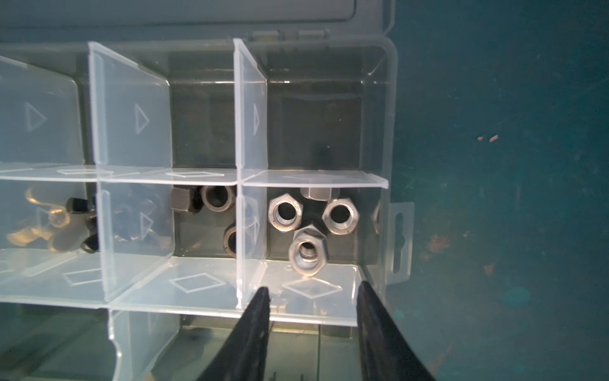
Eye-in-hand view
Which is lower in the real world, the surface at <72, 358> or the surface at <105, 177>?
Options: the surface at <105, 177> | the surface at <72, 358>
the surface at <72, 358>

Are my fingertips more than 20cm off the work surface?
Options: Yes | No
No

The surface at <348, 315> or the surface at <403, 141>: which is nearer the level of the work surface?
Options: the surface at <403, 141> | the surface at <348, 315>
the surface at <403, 141>

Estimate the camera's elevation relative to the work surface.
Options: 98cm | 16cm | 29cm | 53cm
16cm

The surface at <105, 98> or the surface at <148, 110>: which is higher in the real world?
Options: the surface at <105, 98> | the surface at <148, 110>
the surface at <105, 98>

